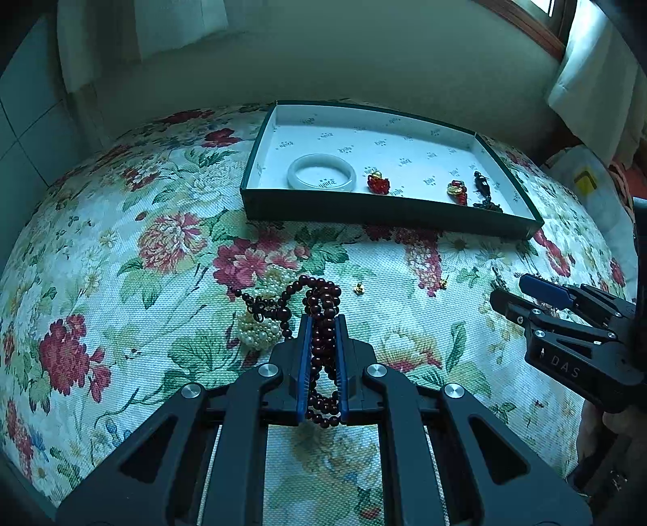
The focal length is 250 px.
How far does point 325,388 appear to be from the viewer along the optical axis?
0.138 meters

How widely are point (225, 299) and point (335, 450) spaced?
0.409ft

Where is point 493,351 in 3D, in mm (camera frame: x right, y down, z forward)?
(137, 72, 157)

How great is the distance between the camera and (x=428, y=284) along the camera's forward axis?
0.188 metres

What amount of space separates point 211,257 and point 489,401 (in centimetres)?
24.4

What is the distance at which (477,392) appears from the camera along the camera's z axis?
0.453ft

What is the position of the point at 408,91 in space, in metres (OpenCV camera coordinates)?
(0.200, -0.397, 0.461)

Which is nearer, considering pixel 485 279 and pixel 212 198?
pixel 485 279

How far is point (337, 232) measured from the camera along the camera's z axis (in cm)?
21.0

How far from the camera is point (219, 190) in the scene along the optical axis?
0.230m

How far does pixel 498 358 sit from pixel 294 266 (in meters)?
0.182

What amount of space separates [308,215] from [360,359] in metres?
0.146

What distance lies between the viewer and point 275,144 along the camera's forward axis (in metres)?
0.282

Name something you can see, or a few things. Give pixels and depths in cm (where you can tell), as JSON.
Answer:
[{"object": "white bangle", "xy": [321, 172]}, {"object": "flowery table", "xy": [404, 259], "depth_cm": 20.0}, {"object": "dark red bead string", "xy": [321, 323]}, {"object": "green box", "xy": [384, 213], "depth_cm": 20.4}]

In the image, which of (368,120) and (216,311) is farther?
(368,120)

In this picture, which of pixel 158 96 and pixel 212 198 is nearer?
pixel 212 198

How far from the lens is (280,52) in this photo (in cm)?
37.2

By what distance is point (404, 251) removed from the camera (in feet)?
0.672
